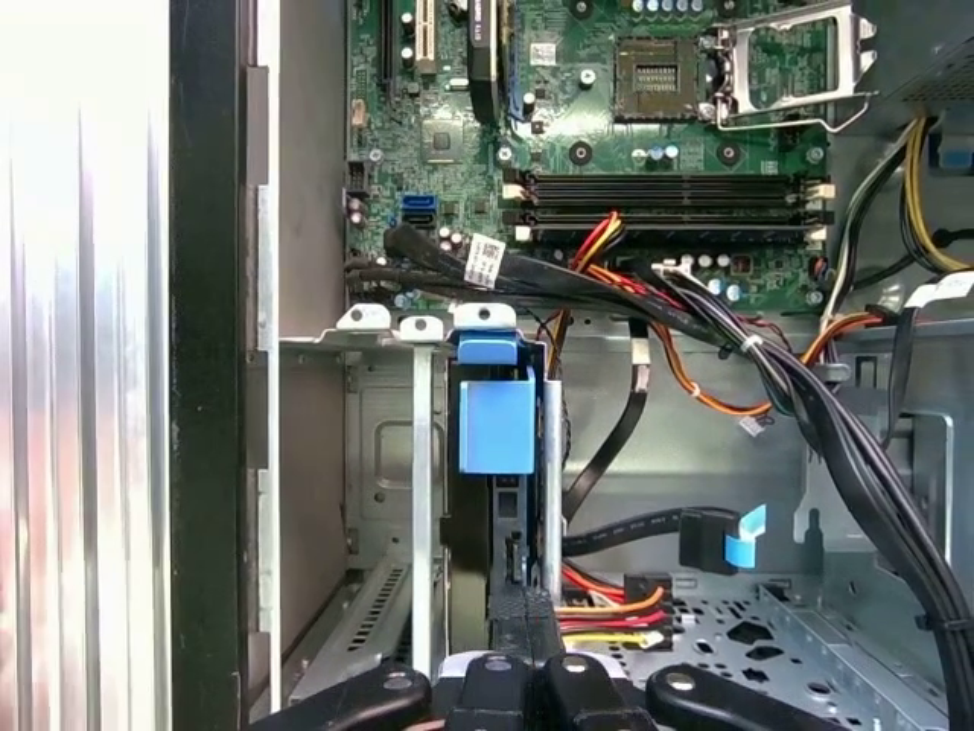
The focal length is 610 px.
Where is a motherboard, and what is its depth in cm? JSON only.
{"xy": [512, 121], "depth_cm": 30.8}
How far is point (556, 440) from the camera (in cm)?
18.1
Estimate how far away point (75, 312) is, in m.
0.334
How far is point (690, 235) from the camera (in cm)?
28.5
